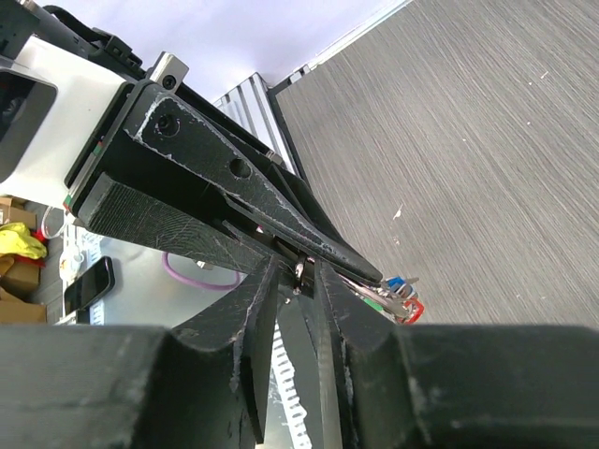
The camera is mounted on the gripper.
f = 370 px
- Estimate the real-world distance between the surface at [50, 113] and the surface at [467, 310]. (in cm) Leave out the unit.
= 41.5
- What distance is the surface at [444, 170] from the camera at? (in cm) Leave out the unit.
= 47.1
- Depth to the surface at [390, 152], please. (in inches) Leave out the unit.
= 20.3
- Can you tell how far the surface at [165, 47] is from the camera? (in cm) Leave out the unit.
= 60.9
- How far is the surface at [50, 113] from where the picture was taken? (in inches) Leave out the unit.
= 5.1
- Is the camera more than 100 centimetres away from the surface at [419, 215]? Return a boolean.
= False
